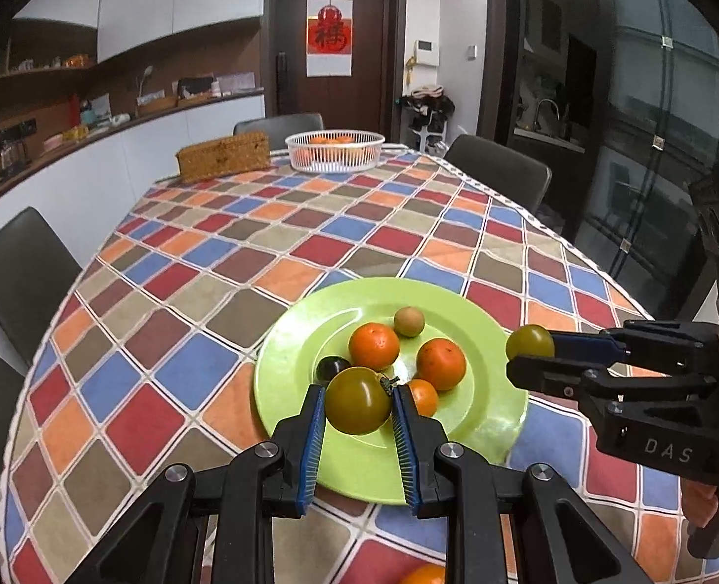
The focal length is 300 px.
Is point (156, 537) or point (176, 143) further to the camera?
point (176, 143)

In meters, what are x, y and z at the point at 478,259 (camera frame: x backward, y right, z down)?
(-0.396, 0.164, -0.047)

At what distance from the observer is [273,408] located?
0.19 m

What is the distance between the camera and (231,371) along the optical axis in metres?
0.24

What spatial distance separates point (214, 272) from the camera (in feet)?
1.17

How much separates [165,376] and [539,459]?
32.5 cm

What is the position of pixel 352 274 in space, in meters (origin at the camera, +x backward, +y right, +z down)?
(-0.350, -0.009, -0.020)

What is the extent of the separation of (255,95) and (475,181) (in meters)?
1.42

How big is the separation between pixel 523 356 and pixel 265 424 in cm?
16.2

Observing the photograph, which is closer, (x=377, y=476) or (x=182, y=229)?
(x=377, y=476)

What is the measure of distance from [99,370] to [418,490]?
1.091 feet

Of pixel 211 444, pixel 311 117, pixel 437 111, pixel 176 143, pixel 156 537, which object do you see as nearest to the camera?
pixel 156 537

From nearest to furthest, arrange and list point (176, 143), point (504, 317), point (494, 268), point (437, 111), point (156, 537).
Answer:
point (156, 537)
point (504, 317)
point (494, 268)
point (176, 143)
point (437, 111)

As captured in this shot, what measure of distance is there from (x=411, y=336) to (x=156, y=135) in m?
1.85

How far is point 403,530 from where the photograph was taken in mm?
143

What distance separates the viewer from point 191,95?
1351mm

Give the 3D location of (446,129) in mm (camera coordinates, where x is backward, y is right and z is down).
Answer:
(-1901, 618, -1180)

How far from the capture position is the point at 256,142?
0.70 meters

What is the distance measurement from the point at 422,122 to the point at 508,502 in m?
2.19

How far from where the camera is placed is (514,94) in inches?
55.18

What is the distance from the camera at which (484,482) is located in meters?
0.06

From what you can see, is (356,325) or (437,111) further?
(437,111)

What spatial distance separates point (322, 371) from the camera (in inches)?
8.49
